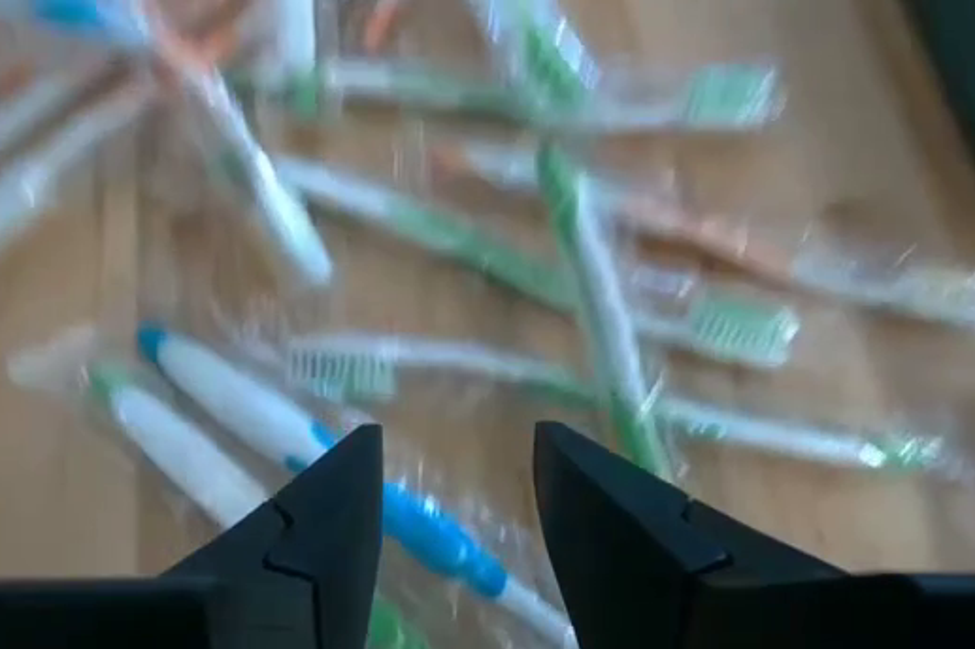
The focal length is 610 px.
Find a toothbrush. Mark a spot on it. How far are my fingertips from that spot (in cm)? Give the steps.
Where the fingertips would meet: at (468, 444), depth ~ 10.9 cm
Toothbrush: at (583, 234), depth ~ 18.3 cm
Forward = object depth - fingertip depth = 18.3 - 10.9 = 7.4 cm
Right of the fingertips ~ 4.2 cm
Down from the fingertips ~ -5.0 cm
Straight-line distance = sqrt(forward**2 + right**2 + down**2) = sqrt(7.4**2 + 4.2**2 + (-5.0)**2) = 9.9 cm
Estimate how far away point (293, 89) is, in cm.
19.1
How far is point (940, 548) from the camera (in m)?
0.175
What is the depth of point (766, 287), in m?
0.193
